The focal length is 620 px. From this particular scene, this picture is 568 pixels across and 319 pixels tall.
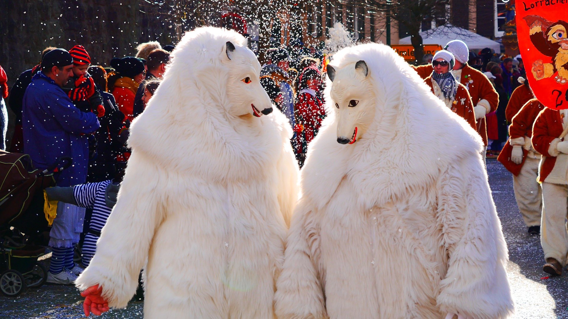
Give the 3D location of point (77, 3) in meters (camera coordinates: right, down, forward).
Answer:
(-3.72, -2.82, 11.15)

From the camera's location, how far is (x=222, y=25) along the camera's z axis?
452 inches

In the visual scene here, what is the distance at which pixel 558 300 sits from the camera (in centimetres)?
495

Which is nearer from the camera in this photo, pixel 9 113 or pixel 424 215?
pixel 424 215

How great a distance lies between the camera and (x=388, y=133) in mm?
2578

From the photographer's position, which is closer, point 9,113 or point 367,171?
point 367,171

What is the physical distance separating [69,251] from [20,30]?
6.20 meters

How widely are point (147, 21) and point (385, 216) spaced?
1071 centimetres

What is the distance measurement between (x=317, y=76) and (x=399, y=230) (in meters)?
6.20

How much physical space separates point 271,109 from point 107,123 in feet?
12.0

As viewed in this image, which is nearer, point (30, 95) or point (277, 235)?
point (277, 235)

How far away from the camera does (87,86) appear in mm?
5840

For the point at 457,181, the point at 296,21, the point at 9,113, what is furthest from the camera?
the point at 296,21

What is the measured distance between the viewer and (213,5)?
1166 centimetres

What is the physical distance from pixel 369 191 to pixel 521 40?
10.4ft

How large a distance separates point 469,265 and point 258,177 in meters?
0.99

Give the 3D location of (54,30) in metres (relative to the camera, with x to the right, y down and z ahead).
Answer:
(-4.02, -2.26, 10.86)

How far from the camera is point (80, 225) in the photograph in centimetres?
564

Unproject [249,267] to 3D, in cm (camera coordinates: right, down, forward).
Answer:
(-15, 47, 272)

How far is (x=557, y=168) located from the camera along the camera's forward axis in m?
5.80

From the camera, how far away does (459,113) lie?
669cm

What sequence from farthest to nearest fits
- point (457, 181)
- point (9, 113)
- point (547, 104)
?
point (9, 113) → point (547, 104) → point (457, 181)

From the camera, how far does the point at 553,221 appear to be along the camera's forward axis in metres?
5.79
